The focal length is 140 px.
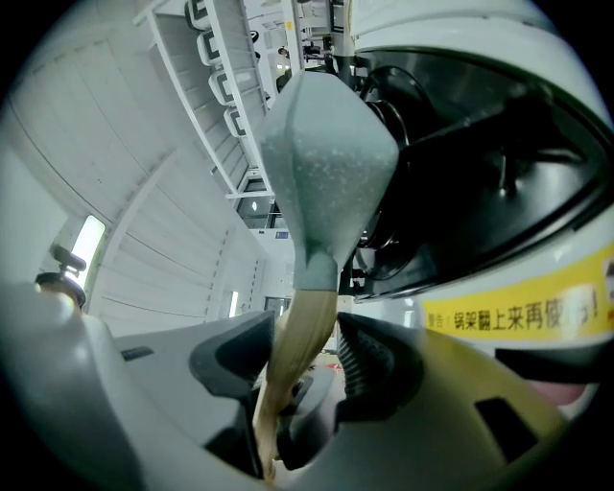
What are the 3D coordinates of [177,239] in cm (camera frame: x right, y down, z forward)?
(-186.8, -6.1, 170.3)

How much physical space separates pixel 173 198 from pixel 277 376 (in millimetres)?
2488

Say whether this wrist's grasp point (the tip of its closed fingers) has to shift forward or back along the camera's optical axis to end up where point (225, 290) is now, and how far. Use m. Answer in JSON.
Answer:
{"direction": "forward", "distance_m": 2.732}

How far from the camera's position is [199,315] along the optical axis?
79.91 inches

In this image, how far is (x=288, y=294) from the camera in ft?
14.56

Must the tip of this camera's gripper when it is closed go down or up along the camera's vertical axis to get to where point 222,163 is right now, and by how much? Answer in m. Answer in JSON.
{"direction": "up", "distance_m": 0.877}

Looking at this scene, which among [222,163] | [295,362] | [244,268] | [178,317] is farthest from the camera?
[244,268]

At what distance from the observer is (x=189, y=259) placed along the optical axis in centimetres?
194.0

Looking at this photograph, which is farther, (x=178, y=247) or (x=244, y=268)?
(x=244, y=268)

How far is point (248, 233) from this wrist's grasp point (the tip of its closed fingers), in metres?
4.10

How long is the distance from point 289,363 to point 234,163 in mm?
1924

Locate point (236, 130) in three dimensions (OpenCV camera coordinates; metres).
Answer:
(-0.640, -1.041, 1.069)

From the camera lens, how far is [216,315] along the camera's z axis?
2269 millimetres

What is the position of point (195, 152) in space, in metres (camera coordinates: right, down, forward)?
(-1.785, -1.464, 1.784)

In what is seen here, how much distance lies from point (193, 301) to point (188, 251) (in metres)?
0.83

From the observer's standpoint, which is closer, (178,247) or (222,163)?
(222,163)

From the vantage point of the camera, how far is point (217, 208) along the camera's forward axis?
2.58 meters

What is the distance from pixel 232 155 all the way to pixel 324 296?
1.90 meters

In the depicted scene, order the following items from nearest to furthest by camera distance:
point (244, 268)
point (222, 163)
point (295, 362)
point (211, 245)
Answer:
point (295, 362)
point (222, 163)
point (211, 245)
point (244, 268)

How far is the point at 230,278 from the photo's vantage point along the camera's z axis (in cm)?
306.9

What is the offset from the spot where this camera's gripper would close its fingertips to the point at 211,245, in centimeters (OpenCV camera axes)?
(-178.2, -0.5, 237.4)

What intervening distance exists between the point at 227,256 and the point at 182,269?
101.5 centimetres

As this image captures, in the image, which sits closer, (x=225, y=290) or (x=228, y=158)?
(x=228, y=158)

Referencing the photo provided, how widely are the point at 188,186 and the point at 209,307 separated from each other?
2.15m

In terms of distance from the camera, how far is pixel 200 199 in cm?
210.3

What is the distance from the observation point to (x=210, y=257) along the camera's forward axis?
2447mm

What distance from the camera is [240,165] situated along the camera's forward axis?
63.24 inches
